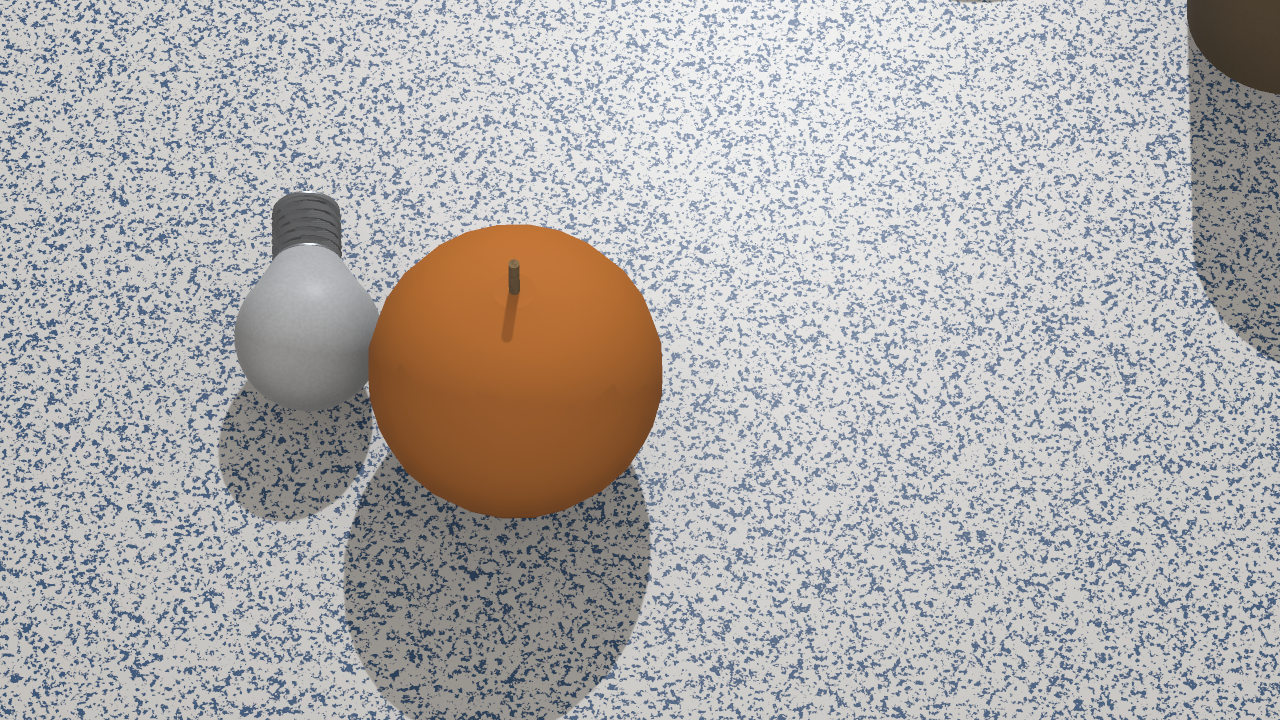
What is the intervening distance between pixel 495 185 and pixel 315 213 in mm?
56

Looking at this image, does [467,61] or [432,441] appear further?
[467,61]

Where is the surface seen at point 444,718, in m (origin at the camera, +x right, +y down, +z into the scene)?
(-0.044, 0.081, 0.969)

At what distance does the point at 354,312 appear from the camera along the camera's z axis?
0.997 m

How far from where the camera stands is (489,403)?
95.4cm

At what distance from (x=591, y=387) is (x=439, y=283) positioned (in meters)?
0.043

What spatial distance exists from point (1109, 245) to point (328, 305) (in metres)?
0.197

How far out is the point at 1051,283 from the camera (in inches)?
41.05

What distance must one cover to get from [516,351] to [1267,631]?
0.187m

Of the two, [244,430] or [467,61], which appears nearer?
[244,430]

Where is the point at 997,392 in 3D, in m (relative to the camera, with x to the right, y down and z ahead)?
(0.086, 0.008, 1.023)

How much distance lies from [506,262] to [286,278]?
2.43 inches

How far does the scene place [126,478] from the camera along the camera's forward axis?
100.5cm

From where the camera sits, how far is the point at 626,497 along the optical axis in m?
1.004

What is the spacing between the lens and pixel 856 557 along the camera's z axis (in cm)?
99.5

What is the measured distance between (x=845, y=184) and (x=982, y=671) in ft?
0.472

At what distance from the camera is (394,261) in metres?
1.043

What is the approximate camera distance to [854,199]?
105.7 cm

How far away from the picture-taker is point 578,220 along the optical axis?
3.450 ft

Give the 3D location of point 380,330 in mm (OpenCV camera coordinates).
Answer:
(-59, -7, 975)
